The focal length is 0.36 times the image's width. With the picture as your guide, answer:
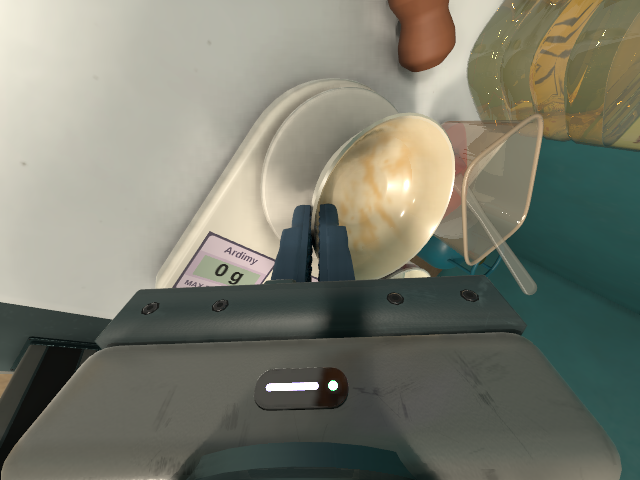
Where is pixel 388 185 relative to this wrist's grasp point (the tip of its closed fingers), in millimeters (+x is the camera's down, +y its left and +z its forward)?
(-29, -57, 35)

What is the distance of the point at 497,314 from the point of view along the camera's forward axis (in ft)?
0.211

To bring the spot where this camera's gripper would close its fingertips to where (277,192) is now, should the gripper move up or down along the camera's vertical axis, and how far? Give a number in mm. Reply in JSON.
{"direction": "up", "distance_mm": 20}

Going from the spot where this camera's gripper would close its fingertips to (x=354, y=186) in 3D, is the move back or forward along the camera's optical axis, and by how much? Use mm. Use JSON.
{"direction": "forward", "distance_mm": 22}

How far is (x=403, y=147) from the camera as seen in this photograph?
0.571ft

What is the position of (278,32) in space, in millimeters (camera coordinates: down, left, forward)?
(-140, 28, 168)

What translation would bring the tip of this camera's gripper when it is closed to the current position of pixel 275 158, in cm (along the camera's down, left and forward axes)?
(-4.1, 2.8, 0.6)

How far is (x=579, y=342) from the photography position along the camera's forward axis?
147.0cm

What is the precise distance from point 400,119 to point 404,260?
10.7 centimetres

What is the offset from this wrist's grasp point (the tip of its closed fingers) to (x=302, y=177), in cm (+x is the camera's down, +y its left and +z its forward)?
(-3.2, 1.0, 2.1)

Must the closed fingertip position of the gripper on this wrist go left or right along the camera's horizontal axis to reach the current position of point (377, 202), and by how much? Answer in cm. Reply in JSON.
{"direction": "right", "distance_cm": 5.0}

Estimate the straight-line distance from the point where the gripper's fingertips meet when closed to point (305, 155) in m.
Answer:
0.049

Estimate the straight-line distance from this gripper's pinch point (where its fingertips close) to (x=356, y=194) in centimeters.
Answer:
4.5

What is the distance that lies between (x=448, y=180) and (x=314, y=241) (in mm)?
111

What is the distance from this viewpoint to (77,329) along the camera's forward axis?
2.556ft

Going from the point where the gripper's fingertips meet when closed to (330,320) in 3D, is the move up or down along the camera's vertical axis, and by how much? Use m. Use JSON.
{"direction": "down", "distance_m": 0.036}

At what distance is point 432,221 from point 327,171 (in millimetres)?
111

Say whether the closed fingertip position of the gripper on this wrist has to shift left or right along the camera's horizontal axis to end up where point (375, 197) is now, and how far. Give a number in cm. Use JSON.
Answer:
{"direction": "right", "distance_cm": 4.7}

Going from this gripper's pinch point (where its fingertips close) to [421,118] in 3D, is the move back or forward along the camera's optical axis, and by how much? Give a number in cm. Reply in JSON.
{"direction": "back", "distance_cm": 2.4}

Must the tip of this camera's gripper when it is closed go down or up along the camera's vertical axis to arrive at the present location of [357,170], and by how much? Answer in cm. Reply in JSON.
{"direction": "up", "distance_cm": 3.6}
